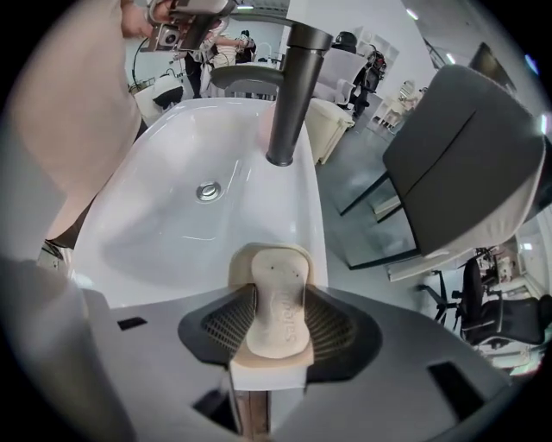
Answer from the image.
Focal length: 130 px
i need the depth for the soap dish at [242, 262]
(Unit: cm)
Roughly 11.4 cm from the viewpoint.

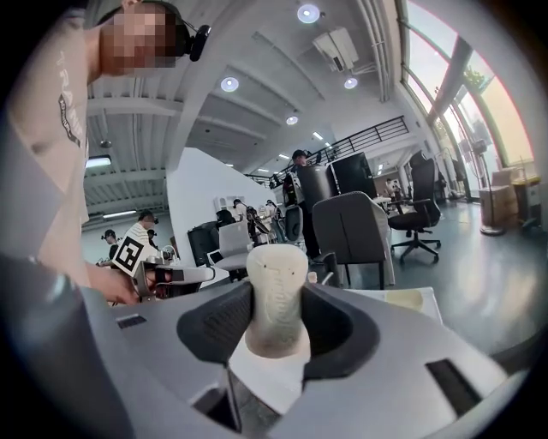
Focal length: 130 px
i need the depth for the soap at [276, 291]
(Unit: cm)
Roughly 9.5 cm from the viewpoint.

